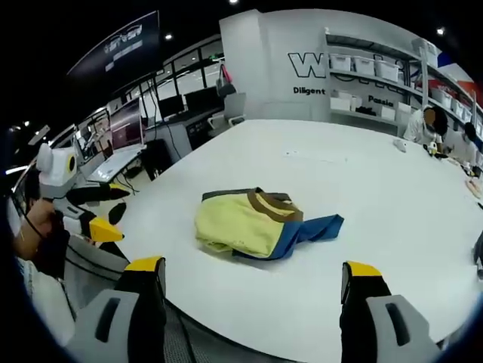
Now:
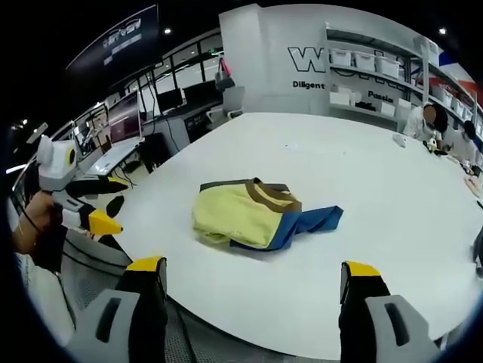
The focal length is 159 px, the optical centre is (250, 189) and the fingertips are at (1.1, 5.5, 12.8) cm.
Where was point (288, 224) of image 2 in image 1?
[290, 234]
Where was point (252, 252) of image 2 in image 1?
[254, 261]
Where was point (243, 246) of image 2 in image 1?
[245, 255]
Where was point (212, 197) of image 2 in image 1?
[214, 207]
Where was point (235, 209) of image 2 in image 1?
[238, 218]
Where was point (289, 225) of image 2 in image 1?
[290, 235]
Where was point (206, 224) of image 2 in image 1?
[208, 233]
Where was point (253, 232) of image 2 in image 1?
[255, 242]
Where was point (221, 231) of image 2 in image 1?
[223, 240]
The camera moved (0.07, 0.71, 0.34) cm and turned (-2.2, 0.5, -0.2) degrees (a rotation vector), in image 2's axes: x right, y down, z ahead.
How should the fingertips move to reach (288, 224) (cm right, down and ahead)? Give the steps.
Same point in image 1: (290, 234)
Lens distortion: small
Without the rotation = (290, 234) rotated by (2.2, -0.5, 0.2) degrees = (288, 228)
Parallax in y = 228 - 224 = 4 px, too small to triangulate
Estimated depth ≈ 26.5 cm
Right of the camera ≈ 6.5 cm
Down from the camera ≈ 6.1 cm
Offset = (right, down, depth) - fingertips = (6.5, 6.1, 26.5) - (1.1, 5.5, 12.8) = (5.4, 0.6, 13.7) cm
Is that point where the fingertips would close? no
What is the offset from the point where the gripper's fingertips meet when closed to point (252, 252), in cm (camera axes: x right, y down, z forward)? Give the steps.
Same point in image 1: (254, 261)
Lens distortion: small
Without the rotation = (254, 261) rotated by (2.2, -0.5, 0.2) degrees = (252, 254)
Parallax in y = 254 - 252 = 2 px, too small to triangulate
Estimated depth ≈ 27.2 cm
Right of the camera ≈ 0.3 cm
Down from the camera ≈ 11.3 cm
Offset = (right, down, depth) - fingertips = (0.3, 11.3, 27.2) - (1.1, 5.5, 12.8) = (-0.8, 5.8, 14.4) cm
Is that point where the fingertips would close? no
